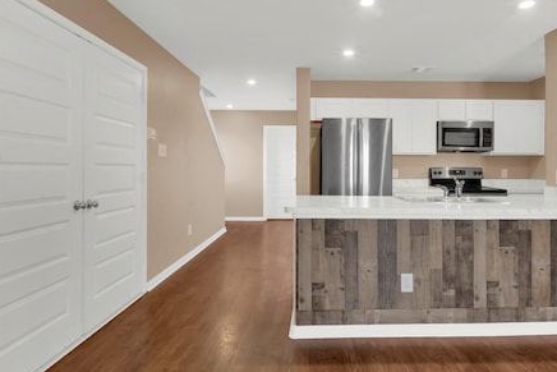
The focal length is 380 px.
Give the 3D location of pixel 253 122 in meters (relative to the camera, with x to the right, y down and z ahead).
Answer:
(-0.50, -1.38, 8.33)

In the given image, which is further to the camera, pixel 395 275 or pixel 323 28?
pixel 323 28

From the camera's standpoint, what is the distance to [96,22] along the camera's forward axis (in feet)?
9.52

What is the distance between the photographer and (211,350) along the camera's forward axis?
2556 mm

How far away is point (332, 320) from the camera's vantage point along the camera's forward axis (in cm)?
269

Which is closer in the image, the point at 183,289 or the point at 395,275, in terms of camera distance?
the point at 395,275

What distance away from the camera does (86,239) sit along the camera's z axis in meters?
2.77

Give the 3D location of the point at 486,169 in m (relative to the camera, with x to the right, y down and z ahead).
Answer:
(2.83, -0.22, 4.94)

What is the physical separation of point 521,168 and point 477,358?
3.63 metres

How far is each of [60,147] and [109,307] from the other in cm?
131

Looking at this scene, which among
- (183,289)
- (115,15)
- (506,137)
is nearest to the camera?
(115,15)

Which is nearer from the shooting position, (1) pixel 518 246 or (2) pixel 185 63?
(1) pixel 518 246

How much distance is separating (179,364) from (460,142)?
397 cm

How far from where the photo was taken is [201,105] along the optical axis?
552 cm

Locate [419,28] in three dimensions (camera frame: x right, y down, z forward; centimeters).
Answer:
(125, -138, 323)

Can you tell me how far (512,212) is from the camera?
2268 mm

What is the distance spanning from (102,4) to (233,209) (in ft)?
19.1

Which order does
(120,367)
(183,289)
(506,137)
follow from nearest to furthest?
1. (120,367)
2. (183,289)
3. (506,137)

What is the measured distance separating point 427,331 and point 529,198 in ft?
5.32

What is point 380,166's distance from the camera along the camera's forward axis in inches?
174

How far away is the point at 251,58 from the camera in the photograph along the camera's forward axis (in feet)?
14.3

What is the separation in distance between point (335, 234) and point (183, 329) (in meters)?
1.31

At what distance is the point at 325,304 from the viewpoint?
106 inches
